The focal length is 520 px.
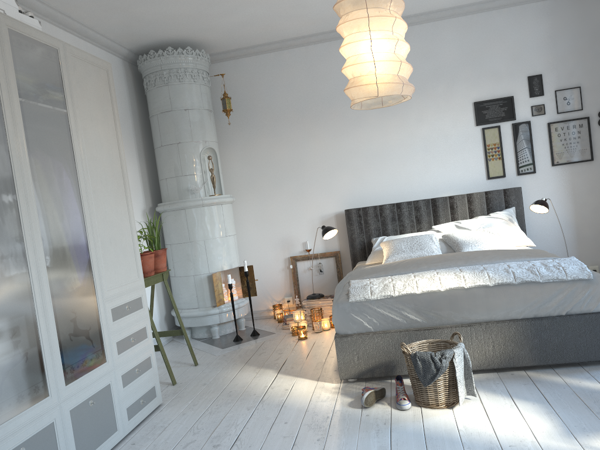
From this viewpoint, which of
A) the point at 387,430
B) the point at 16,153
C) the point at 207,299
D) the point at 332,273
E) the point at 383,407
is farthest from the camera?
the point at 332,273

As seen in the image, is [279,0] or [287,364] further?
[279,0]

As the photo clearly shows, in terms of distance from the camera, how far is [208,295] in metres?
4.88

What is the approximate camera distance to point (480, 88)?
5037 millimetres

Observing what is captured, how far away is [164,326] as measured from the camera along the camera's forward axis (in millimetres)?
5131

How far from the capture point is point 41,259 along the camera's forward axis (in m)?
2.38

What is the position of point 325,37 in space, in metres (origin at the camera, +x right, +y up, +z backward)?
(0.25, 1.96, -5.19)

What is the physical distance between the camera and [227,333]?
505 centimetres

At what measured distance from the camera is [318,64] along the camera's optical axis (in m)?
5.28

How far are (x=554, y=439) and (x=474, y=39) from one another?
3949 mm

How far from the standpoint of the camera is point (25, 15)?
2.73 metres

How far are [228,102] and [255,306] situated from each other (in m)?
2.15

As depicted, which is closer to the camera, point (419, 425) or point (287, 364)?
point (419, 425)

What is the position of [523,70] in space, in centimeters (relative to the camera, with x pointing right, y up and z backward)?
(213, 156, -496)

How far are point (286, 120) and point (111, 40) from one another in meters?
1.81

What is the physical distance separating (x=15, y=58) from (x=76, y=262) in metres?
1.74

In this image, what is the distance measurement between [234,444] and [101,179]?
5.34 ft

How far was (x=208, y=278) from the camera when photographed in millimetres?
4880

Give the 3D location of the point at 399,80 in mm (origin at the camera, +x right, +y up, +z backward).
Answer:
(451, 699, -2360)

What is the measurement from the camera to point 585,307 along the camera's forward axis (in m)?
2.98

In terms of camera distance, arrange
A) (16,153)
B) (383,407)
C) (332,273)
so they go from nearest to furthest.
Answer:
(16,153) < (383,407) < (332,273)

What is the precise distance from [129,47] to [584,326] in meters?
4.37

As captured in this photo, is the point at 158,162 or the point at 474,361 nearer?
the point at 474,361
